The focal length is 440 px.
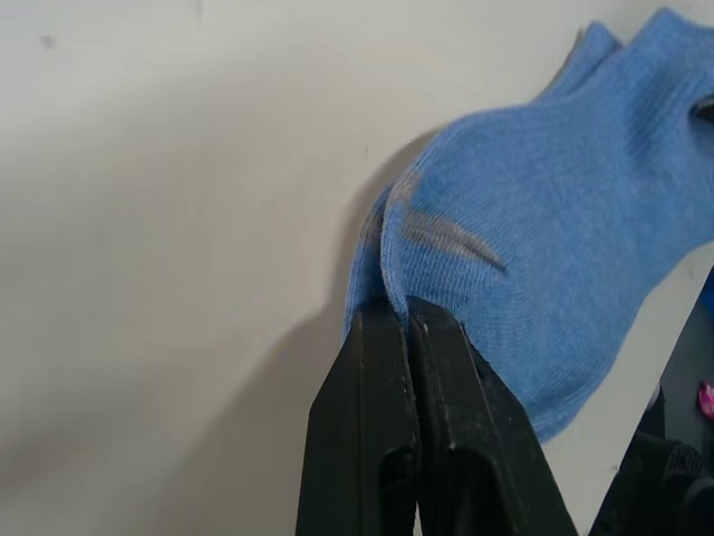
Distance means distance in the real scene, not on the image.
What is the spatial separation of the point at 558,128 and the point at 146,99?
121 mm

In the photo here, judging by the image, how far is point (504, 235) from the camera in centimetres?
11.8

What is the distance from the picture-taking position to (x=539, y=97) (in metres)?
0.155

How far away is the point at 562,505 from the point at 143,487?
0.225 ft

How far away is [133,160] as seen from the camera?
0.090m

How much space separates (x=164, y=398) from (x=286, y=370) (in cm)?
2.4

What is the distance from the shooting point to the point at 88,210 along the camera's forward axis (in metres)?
0.084

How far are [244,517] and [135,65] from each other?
0.096 meters

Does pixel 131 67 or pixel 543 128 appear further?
pixel 543 128

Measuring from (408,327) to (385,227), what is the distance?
25 mm

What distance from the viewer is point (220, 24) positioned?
0.107 meters

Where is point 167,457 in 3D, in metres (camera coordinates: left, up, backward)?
(0.035, -0.035, -0.080)

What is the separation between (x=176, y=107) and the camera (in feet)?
0.317

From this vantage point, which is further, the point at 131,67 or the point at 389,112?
the point at 389,112

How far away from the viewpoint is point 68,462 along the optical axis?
7.3 centimetres

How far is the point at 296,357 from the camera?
95 millimetres

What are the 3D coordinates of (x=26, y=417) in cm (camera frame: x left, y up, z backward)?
(5.5, -2.5, -7.2)

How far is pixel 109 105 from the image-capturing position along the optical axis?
0.296 feet

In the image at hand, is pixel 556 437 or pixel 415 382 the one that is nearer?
pixel 415 382

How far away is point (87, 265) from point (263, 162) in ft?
0.141

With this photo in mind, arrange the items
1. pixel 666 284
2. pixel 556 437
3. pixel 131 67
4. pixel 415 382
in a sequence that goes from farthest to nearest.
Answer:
pixel 666 284, pixel 556 437, pixel 131 67, pixel 415 382

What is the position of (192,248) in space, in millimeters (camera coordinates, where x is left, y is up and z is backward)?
(34, 4, -91)

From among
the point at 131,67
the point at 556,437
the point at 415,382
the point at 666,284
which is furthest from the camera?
the point at 666,284
